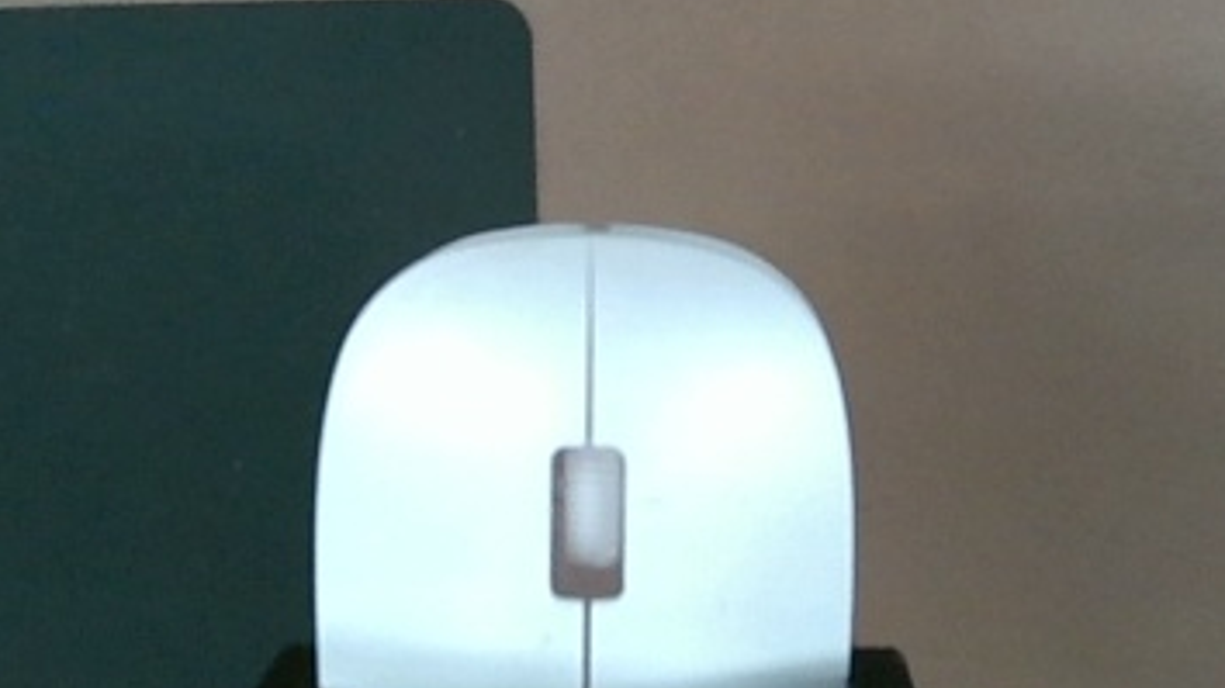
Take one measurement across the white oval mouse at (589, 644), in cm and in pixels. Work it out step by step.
Physical size ≈ 5.4 cm
Endpoints: (320, 644), (849, 644)
Size in the image = 849 - 320 = 529 px
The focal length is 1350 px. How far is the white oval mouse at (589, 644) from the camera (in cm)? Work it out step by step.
Depth = focal length * physical size / size in the image = 1350 * 5.4 / 529 = 13.8 cm
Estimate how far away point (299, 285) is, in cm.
33.4
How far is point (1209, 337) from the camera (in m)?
0.333
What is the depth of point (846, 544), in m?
0.137
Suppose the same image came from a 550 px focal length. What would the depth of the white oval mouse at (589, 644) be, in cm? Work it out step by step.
Depth = focal length * physical size / size in the image = 550 * 5.4 / 529 = 5.6 cm
